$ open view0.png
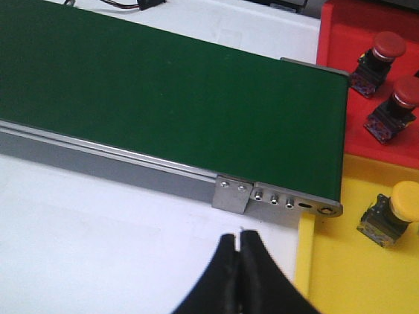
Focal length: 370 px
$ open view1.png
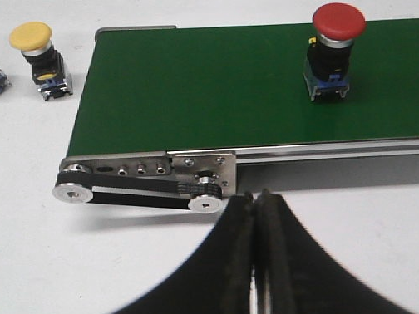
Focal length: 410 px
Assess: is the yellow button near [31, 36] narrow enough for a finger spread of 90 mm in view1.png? Yep
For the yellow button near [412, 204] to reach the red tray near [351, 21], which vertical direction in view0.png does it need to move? up
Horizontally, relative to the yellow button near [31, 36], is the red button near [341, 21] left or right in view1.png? right
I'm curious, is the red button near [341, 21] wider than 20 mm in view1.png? Yep
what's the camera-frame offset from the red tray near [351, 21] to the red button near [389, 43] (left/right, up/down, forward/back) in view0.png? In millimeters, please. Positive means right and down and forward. (8, 67, -110)
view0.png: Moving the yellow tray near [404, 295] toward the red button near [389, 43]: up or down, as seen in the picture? up
